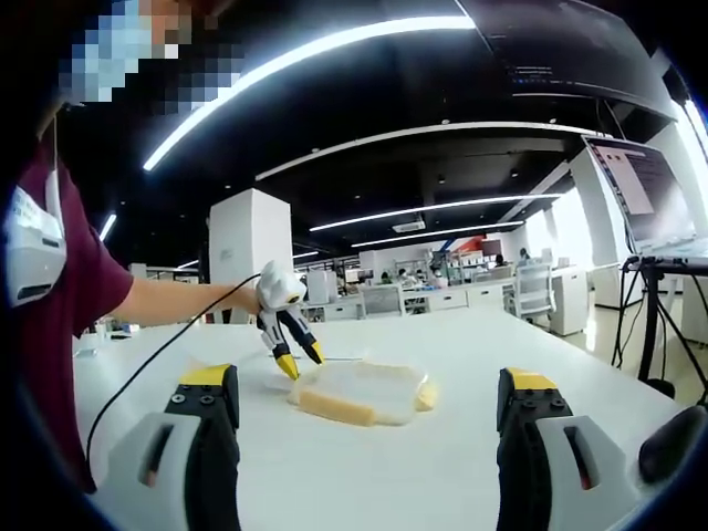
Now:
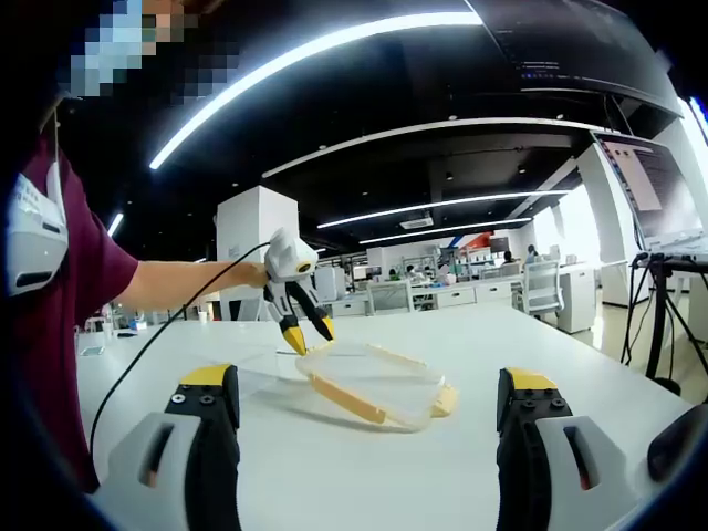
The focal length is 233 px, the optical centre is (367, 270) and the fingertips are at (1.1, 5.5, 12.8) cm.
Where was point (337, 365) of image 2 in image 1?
[330, 370]
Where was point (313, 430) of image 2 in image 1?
[307, 433]
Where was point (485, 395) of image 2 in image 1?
[483, 397]
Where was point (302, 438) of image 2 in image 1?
[297, 440]
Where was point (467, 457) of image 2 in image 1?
[460, 459]
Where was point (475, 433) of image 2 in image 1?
[467, 435]
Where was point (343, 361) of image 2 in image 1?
[336, 365]
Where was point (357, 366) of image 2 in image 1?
[350, 370]
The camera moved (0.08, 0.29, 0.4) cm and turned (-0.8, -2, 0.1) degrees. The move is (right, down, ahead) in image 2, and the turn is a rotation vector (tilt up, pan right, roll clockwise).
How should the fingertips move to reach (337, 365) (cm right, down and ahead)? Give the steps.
Match in image 1: (330, 370)
Lens distortion: small
With the camera's turn undone = (330, 370) rotated by (0.8, 2, -0.1) degrees = (339, 366)
Parallax in x = 339 - 337 = 2 px, too small to triangulate
Estimated depth: about 32.8 cm
Right of the camera: about -4.5 cm
Down from the camera: about 14.3 cm
Offset = (right, down, depth) - fingertips = (-4.5, 14.3, 32.8) - (1.1, 5.5, 12.8) = (-5.6, 8.8, 20.0) cm
Is that point where the fingertips would close? no
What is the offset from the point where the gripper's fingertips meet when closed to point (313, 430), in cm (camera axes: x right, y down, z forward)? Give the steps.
Match in image 1: (307, 433)
Lens distortion: too large to triangulate
Estimated depth: about 22.5 cm
Right of the camera: about -6.5 cm
Down from the camera: about 19.2 cm
Offset = (right, down, depth) - fingertips = (-6.5, 19.2, 22.5) - (1.1, 5.5, 12.8) = (-7.6, 13.7, 9.7) cm
Is that point where the fingertips would close? no
